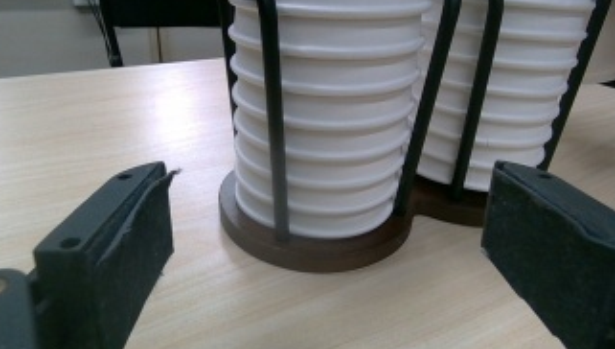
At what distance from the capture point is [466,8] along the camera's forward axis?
7.81 inches

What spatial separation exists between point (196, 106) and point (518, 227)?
327 mm

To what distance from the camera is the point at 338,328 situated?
6.60 inches

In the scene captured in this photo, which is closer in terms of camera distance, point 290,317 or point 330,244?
point 290,317

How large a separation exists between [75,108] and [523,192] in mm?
368

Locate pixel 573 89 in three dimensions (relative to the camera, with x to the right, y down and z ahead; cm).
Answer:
(14.7, -4.8, 23.5)

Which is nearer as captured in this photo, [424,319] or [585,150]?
[424,319]

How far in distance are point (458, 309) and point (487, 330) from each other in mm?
13

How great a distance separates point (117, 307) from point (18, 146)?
0.905 ft

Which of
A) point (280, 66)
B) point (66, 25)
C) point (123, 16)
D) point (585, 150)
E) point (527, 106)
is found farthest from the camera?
point (66, 25)

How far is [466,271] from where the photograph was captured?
20.3cm

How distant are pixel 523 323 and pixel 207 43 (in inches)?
60.63

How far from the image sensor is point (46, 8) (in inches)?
48.88

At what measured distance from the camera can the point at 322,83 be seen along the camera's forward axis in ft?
0.526

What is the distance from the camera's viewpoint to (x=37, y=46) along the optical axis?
1277 mm

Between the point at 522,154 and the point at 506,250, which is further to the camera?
the point at 522,154

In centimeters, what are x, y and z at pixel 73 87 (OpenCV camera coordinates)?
(-23.3, -8.7, 39.8)

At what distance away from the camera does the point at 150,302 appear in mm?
173

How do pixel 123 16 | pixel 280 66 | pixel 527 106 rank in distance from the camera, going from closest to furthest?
pixel 280 66 → pixel 527 106 → pixel 123 16

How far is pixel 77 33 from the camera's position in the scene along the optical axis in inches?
51.71

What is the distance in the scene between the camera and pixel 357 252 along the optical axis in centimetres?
19.6

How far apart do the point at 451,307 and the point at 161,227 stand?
0.137m

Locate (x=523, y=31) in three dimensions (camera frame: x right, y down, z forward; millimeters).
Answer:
(100, -66, 194)
